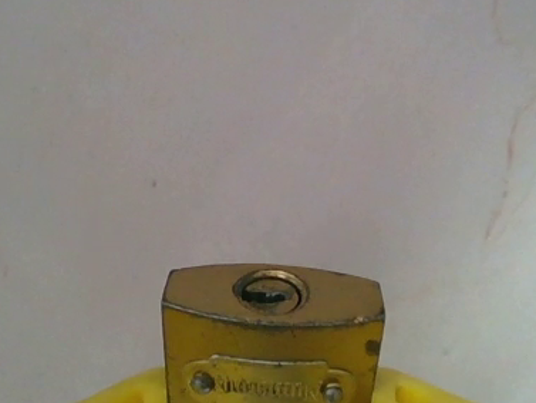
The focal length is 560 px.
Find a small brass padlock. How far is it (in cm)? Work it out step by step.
Pixel: (270, 345)
Endpoints: (165, 359), (377, 359)
Size in the image = 377 - 165 = 212 px
True size: about 2.8 cm
Distance from the camera = focal length * true size / size in the image = 560 * 2.8 / 212 = 7.4 cm
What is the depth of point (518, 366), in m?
0.143
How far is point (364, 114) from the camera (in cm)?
15.7
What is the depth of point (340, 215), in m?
0.155
